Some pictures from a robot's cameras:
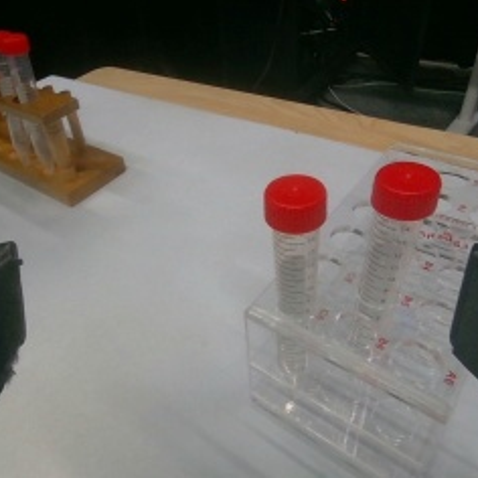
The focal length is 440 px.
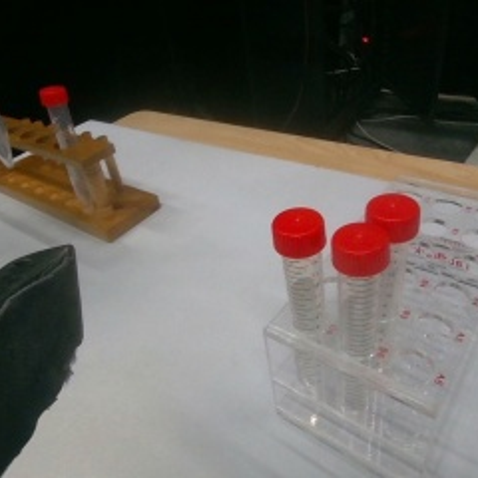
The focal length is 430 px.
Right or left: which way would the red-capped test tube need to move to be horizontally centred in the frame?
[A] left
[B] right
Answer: A
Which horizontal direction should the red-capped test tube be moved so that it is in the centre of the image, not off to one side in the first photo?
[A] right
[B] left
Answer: B
